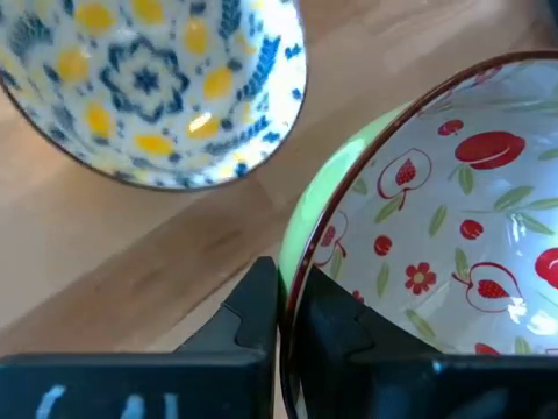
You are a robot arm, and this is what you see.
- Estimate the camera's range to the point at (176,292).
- 18.1 cm
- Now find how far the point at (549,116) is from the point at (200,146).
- 13.0 cm
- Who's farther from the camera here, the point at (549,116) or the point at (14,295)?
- The point at (14,295)
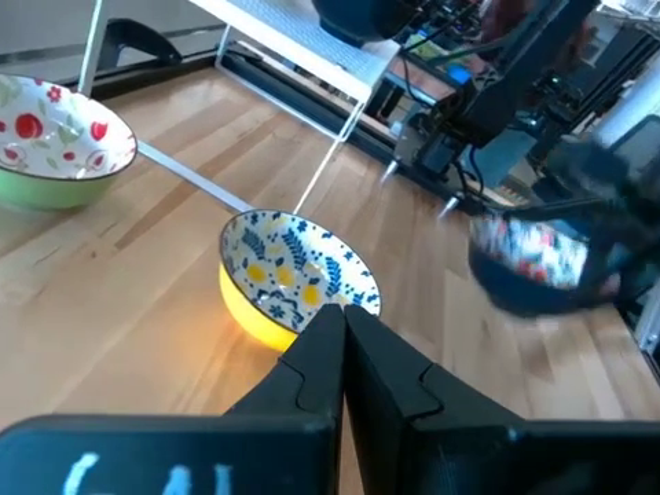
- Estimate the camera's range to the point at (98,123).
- 33.1 cm
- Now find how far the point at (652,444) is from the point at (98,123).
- 37.5 cm
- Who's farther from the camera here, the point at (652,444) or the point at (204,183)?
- The point at (204,183)
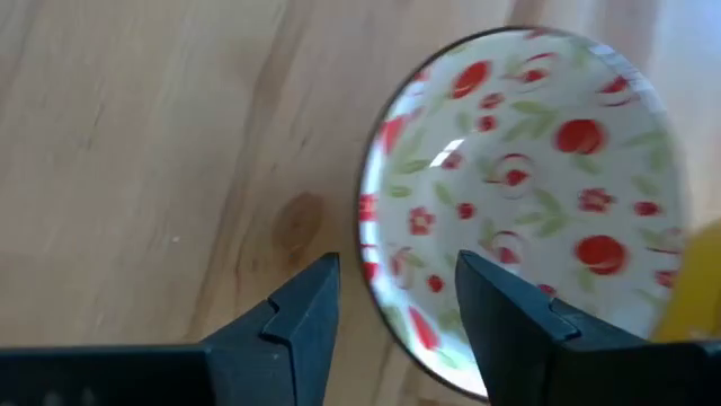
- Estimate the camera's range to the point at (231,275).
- 14.5 cm
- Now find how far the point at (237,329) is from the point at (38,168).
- 12.1 cm
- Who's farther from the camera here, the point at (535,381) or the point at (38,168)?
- The point at (38,168)
